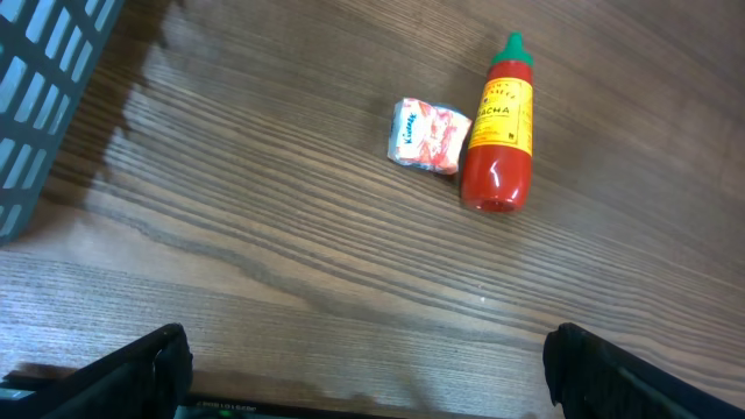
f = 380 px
Would the bottle at (495, 182) remain out ahead of the end effector after it moves 17in forward? (Y/N) Answer: N
what's the side-to-side gap from the fingers to the bottle at (495, 182) Answer: right 4.3in
Range to the package at (431, 127)? Answer: 13.2in
How far should the hand move laterally to line up with the package at (431, 127)? Answer: right 2.0in
